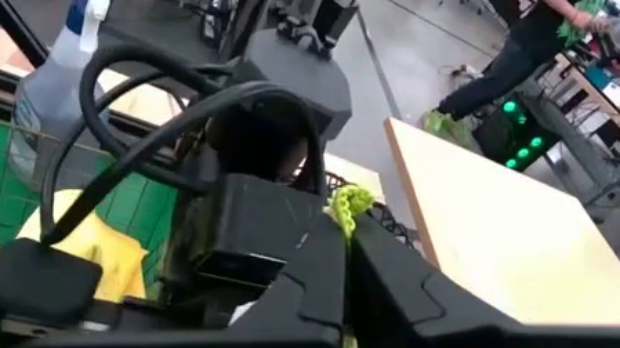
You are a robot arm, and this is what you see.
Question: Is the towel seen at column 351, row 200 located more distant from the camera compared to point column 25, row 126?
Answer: no

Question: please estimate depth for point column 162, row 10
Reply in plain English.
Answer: From the lens, point column 162, row 10 is about 235.6cm away.

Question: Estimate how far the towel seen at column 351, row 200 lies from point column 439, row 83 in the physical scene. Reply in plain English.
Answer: The Euclidean distance from point column 439, row 83 to the towel seen at column 351, row 200 measures 399.1cm.

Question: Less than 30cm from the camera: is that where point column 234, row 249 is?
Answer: yes

